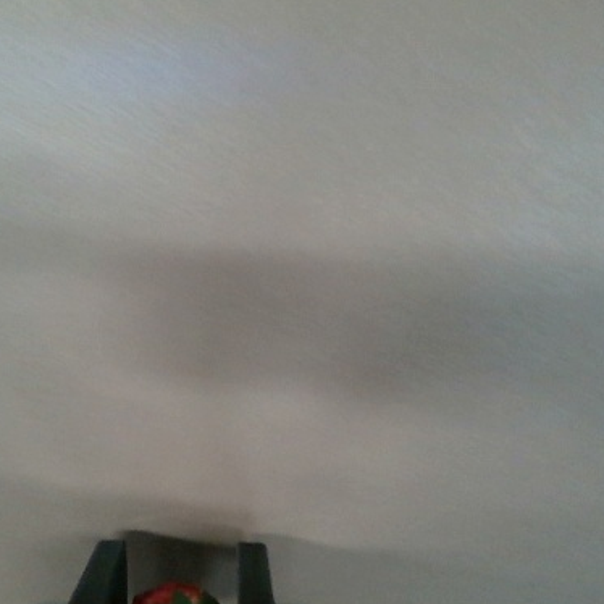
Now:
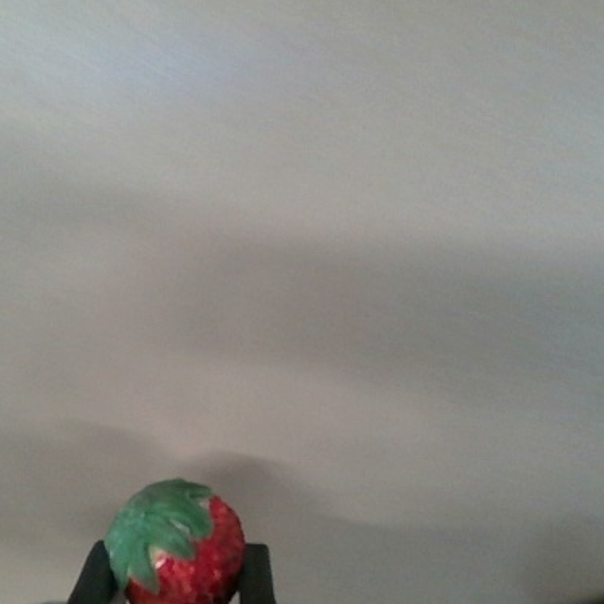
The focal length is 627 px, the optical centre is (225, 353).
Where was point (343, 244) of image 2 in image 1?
[186, 444]
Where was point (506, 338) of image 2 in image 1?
[360, 531]
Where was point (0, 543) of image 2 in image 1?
out of view
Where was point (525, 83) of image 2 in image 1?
[355, 289]
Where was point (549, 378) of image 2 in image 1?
[408, 569]
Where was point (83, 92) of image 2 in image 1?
out of view
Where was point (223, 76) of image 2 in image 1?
[52, 284]
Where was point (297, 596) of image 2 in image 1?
out of view
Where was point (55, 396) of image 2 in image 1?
out of view
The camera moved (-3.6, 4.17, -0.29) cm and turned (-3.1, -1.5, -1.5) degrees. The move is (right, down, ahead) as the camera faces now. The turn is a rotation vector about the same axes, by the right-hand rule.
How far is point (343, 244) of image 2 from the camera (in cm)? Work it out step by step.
Match in image 1: (186, 444)
Lens distortion: small
Corrected for the turn = (186, 444) rotated by (3.1, 1.5, 1.5) degrees = (201, 409)
Shift in y = 409 − 244 = 165 px
Pixels from centre = 409 − 353 = 56 px
Depth = (focal length × move down − pixels from centre × move ahead) ÷ shift = (627 × 4.17 − 56 × (-0.29)) ÷ 165 = (2614.59 − (-16.24)) ÷ 165 = 2630.83 ÷ 165 = 15.9 cm
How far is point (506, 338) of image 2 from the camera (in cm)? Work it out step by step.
Match in image 1: (360, 531)
Lens distortion: small
Corrected for the turn = (360, 531) rotated by (3.1, 1.5, 1.5) degrees = (371, 499)
Shift in y = 499 − 338 = 161 px
Pixels from centre = 499 − 353 = 146 px
Depth = (focal length × move down − pixels from centre × move ahead) ÷ shift = (627 × 4.17 − 146 × (-0.29)) ÷ 161 = (2614.59 − (-42.34)) ÷ 161 = 2656.93 ÷ 161 = 16.5 cm
